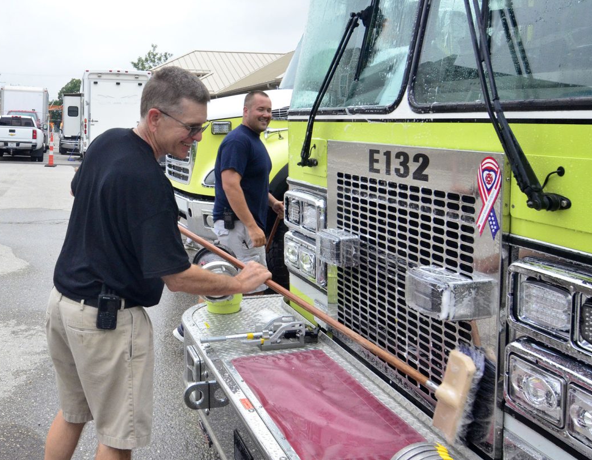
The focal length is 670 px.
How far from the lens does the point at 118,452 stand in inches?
104

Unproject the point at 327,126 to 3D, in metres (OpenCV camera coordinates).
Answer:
(0.14, -0.47, 3.05)

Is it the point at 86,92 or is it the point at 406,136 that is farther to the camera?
the point at 86,92

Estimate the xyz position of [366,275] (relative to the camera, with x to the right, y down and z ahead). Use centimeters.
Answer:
(29, 19, 274)

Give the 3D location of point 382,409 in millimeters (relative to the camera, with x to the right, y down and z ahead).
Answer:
(326, 673, 2527)

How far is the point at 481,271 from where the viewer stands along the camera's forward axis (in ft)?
6.62

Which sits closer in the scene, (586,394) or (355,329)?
(586,394)

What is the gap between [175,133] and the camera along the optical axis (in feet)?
8.55

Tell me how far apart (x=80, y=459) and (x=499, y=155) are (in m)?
2.83

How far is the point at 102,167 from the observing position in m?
2.55

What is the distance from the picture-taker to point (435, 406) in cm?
234

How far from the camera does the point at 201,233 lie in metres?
7.14

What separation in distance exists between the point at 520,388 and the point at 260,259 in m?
3.53

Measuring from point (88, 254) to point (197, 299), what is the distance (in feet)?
13.6

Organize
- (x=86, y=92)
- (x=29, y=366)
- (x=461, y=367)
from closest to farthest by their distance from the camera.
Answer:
(x=461, y=367), (x=29, y=366), (x=86, y=92)

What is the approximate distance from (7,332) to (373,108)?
425cm

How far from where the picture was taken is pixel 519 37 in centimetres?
204

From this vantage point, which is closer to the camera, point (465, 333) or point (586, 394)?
point (586, 394)

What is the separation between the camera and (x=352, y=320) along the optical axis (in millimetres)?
2942

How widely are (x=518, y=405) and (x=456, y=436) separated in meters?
0.28

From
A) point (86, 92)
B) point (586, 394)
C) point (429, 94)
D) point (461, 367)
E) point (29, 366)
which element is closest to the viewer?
point (586, 394)

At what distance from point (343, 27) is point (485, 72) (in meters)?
1.14

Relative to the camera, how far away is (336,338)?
10.7 ft
